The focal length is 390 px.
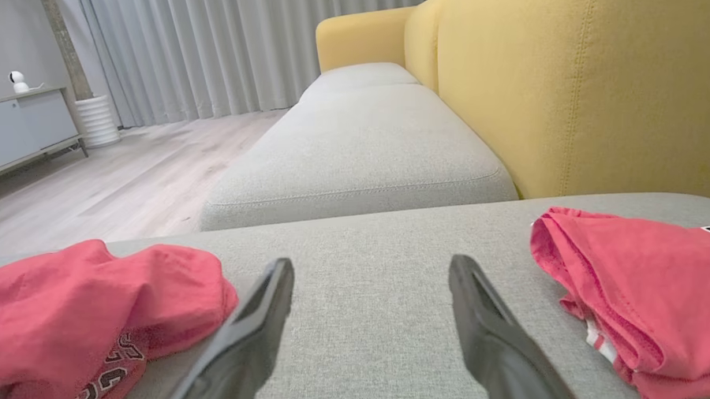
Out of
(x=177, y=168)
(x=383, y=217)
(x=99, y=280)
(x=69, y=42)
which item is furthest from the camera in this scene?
(x=69, y=42)

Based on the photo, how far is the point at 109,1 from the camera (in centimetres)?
343.7

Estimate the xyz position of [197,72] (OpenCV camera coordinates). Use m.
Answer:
(-1.435, -1.147, 3.699)

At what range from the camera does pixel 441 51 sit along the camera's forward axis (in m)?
1.458

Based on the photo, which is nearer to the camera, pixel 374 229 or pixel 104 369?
pixel 104 369

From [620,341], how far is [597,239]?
0.253 feet

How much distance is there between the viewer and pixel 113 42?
3.565 meters

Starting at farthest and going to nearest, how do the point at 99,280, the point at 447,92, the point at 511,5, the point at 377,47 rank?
1. the point at 377,47
2. the point at 447,92
3. the point at 511,5
4. the point at 99,280

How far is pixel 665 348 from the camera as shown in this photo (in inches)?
6.88

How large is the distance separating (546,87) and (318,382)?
546 millimetres

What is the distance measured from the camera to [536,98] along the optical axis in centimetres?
61.5

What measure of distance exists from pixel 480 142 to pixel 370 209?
286 millimetres

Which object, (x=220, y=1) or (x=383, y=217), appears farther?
(x=220, y=1)

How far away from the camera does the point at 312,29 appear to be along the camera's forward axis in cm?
357.0

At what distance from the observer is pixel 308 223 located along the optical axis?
453mm

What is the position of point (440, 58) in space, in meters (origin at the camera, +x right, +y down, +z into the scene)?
(0.320, -0.523, 1.499)

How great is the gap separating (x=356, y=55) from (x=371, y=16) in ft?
0.871

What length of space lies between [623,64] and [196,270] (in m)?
0.562

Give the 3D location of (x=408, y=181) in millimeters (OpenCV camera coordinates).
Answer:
(87, -28, 641)

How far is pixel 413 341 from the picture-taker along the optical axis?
23.8 cm

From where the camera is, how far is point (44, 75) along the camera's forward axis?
2.963m

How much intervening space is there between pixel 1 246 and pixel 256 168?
1465 millimetres

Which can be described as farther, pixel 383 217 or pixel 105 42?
pixel 105 42
